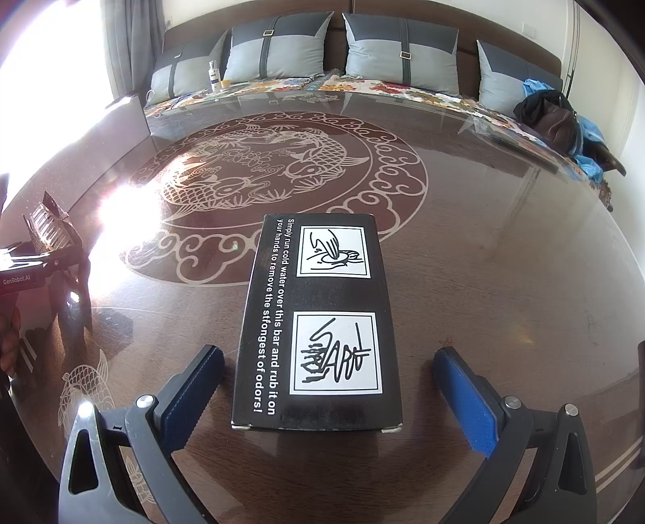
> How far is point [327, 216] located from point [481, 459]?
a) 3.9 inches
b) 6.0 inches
b) 6.0 inches
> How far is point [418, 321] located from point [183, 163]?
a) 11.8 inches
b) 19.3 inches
a) 11.8 inches
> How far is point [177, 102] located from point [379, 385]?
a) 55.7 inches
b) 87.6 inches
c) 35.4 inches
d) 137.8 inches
a) 55.7 inches
